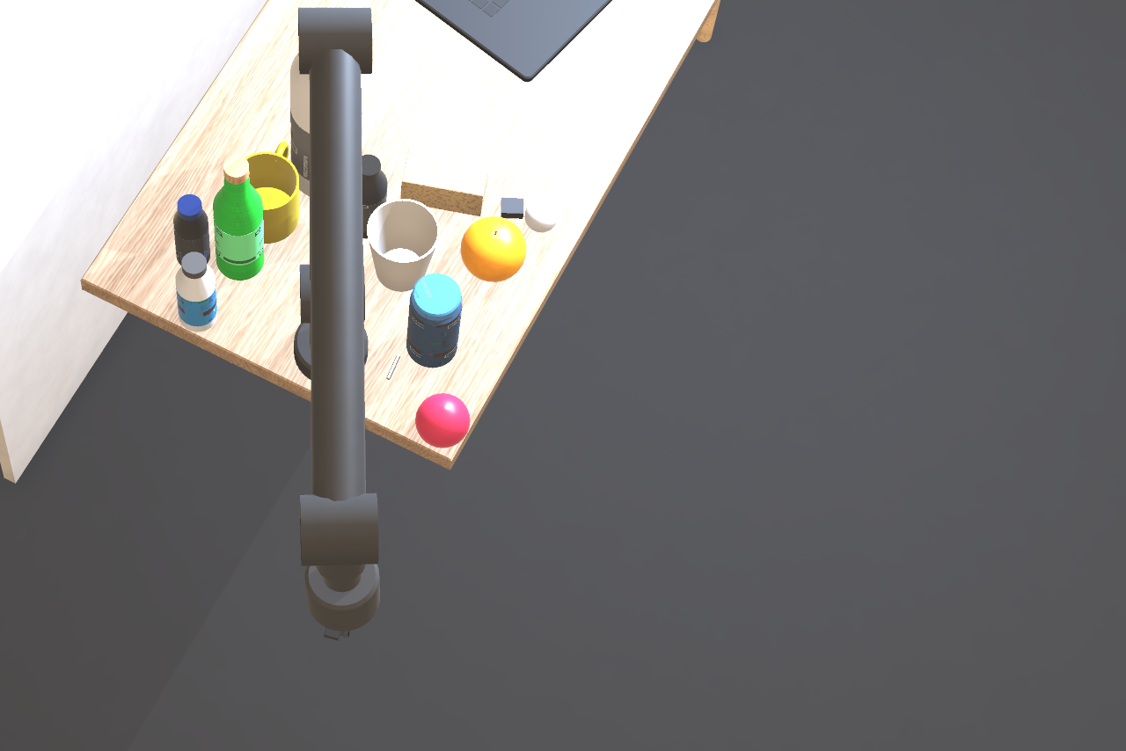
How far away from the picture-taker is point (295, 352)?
3280 millimetres

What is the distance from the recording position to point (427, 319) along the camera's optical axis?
3205 mm

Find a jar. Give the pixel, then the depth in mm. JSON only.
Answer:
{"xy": [434, 320], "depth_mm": 3201}

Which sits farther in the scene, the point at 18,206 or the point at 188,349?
the point at 188,349

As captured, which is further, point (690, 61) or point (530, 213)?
point (690, 61)

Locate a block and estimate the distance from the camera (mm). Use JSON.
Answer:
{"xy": [512, 207], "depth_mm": 3411}

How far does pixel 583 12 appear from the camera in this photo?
355.2 centimetres

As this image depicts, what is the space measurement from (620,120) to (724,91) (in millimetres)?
1018

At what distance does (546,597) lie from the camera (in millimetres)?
4062

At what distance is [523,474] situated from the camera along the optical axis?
4148mm

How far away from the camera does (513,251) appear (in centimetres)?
332.3

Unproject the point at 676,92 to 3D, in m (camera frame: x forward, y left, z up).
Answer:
(4.477, -0.189, 0.473)

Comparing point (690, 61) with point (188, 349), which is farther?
point (690, 61)

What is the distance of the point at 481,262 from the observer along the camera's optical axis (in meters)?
3.321

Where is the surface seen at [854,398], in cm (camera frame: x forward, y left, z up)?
(425.6, -46.3, -3.7)

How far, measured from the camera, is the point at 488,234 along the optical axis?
10.894ft

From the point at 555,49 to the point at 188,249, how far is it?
1.880ft

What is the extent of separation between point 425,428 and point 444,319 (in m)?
0.134

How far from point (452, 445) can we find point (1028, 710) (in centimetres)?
123.8
